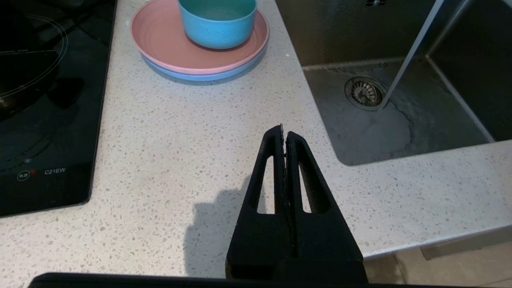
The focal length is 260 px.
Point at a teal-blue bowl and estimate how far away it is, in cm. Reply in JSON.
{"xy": [209, 26], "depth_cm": 33.0}
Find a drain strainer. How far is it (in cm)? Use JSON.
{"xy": [365, 90], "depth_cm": 65.8}
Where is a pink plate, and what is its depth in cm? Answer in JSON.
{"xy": [164, 44], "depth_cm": 35.9}
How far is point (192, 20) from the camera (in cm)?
33.1
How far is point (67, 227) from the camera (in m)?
0.234
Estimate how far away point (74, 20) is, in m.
0.388
